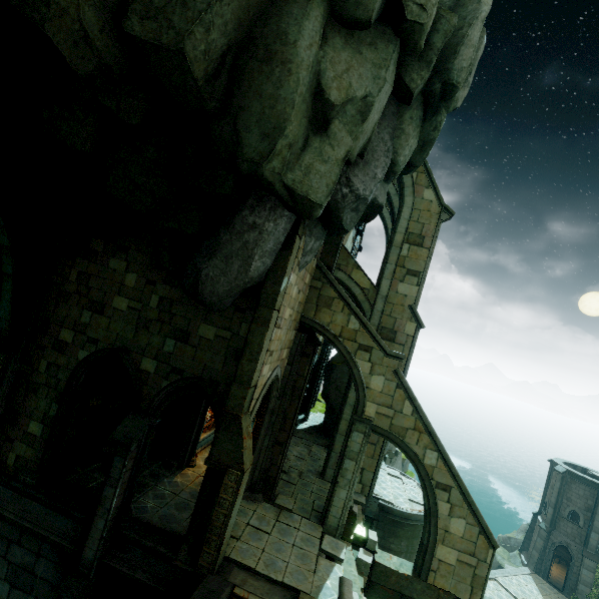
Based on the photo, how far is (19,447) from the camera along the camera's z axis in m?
10.8

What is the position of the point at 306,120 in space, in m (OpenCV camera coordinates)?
(0.18, -4.58, 8.36)

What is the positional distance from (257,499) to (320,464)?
6283 mm

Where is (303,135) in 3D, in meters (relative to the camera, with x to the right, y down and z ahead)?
(0.10, -4.24, 8.44)

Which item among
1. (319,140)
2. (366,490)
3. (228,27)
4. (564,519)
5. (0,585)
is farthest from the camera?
(564,519)

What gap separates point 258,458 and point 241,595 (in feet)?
16.0

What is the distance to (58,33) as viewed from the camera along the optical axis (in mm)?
6551

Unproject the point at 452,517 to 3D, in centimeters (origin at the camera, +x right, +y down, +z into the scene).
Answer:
(575, 821, 1171)

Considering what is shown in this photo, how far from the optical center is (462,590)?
1137 cm

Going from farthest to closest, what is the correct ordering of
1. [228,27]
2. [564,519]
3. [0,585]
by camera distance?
[564,519], [0,585], [228,27]

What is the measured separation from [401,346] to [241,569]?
11.7 m

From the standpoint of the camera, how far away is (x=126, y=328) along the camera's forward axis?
10.6m

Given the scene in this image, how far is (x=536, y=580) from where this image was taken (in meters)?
27.0

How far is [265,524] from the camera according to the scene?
38.4ft

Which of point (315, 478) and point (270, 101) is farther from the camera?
point (315, 478)

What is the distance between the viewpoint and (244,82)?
8015 millimetres

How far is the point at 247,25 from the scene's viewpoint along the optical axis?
7.55 m

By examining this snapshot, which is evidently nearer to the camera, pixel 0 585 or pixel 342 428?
pixel 0 585

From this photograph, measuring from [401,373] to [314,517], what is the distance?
6985 mm

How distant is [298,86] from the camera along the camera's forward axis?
7883 mm

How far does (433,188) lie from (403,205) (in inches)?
71.9

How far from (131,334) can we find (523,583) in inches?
1446

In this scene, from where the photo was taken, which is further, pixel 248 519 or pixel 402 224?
pixel 402 224
